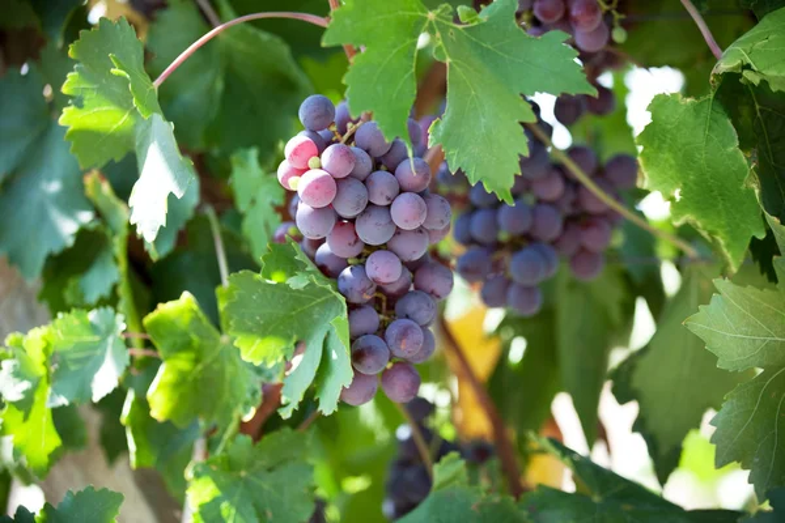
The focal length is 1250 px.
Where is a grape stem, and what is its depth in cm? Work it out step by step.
Position in the image: (489, 413)
Opposite edges: (440, 315), (523, 492)
Size in the image = √((523 − 440)² + (492 − 315)²) = 195 px
Real size ≈ 13.9 cm
Depth = focal length × real size ÷ size in the image = 1250 × 13.9 ÷ 195 = 89.1 cm
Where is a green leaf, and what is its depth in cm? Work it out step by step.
Position in the image: (673, 378)
Opposite edges: (660, 480), (694, 268)
Size in the image = √((694 − 660)² + (480 − 268)²) = 215 px
Real size ≈ 12.7 cm
Depth = focal length × real size ÷ size in the image = 1250 × 12.7 ÷ 215 = 73.8 cm
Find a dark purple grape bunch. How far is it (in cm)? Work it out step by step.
Position in the image: (369, 239)
Opposite edges: (325, 98), (411, 396)
Size in the image = √((411 − 325)² + (396 − 98)²) = 310 px
Real size ≈ 14.5 cm
Depth = focal length × real size ÷ size in the image = 1250 × 14.5 ÷ 310 = 58.5 cm
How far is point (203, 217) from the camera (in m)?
0.803
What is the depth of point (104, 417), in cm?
76.3
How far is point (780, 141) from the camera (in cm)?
61.3
